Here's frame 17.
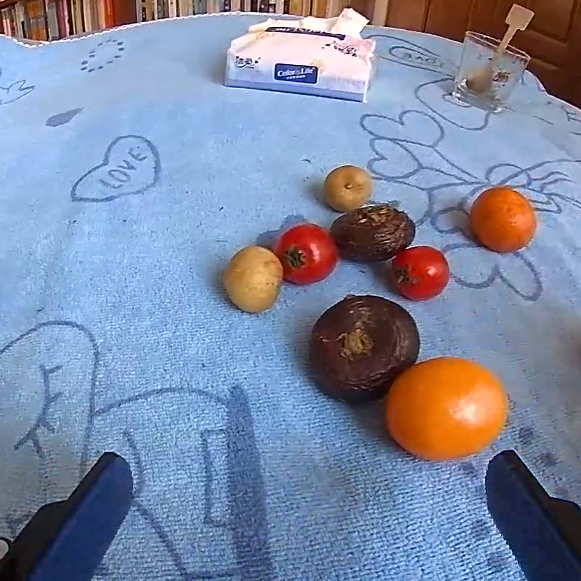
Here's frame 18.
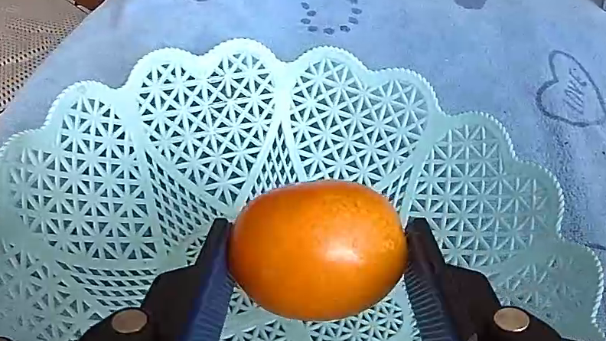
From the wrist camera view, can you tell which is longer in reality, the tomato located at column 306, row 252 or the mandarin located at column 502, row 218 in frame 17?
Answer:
mandarin
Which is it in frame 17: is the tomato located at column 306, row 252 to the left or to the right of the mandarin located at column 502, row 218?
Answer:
left
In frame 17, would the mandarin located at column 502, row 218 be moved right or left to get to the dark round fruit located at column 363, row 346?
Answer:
left
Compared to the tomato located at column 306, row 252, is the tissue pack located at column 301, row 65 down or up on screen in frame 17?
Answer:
up
